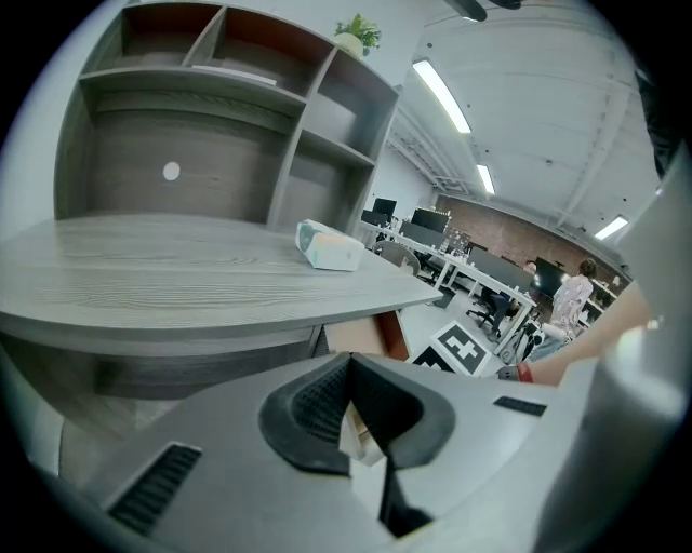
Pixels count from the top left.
Question: What depth would a depth sensor at the camera report for the pale box @ (329,245), in inches? Digits only.
Answer: 9.5

Question: In this image, which is closer: the point at (363,388) or the point at (487,244)?
Answer: point at (363,388)

Question: What depth does the camera see the point at (252,134) at, in inches? Digits only.
Answer: 12.7

Question: I want to know how far the point at (334,307) is from the camera. Measure in inches. Digits only.
Answer: 6.6

Question: Tell me the distance from the camera to the point at (212,240). Measure in inches. Digits only.
Answer: 8.7

Question: Distance of the pale box @ (329,245) relative to the point at (252,134), in inches? Digits only.
Answer: 16.4

Question: From the camera's point of view, how much farther is the point at (400,156) than the point at (471,328), in inches? Digits only.
Answer: 56.9

